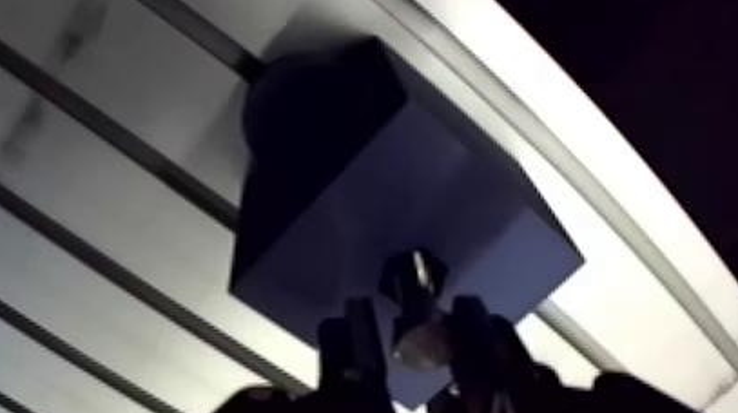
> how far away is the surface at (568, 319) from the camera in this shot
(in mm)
305 mm.
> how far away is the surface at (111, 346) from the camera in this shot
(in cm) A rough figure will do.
28 cm.
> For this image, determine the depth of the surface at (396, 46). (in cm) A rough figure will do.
24 cm.
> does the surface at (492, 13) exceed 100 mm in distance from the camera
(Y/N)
Y.
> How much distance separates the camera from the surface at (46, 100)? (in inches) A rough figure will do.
9 in.
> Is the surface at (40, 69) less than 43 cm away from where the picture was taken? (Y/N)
Y.
